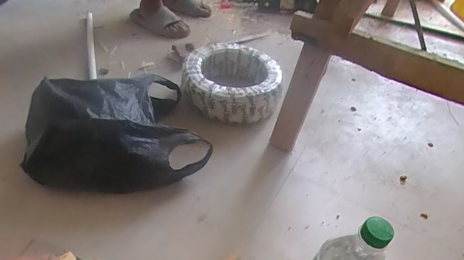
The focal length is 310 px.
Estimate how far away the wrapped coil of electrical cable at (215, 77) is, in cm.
90.6
